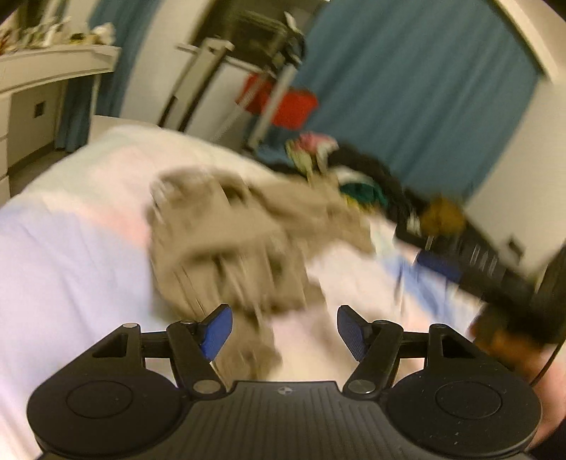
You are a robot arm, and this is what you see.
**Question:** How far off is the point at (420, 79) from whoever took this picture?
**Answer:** Around 50.4 in.

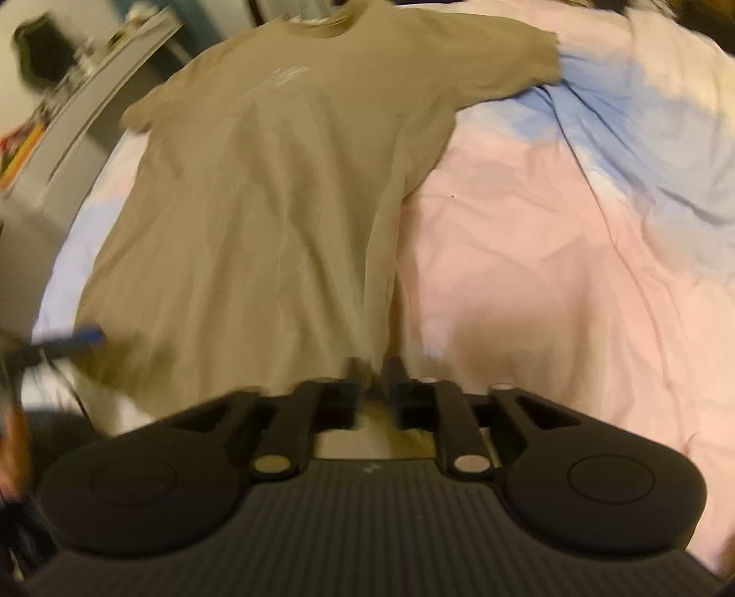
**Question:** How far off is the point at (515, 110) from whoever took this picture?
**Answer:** Around 11.4 in.

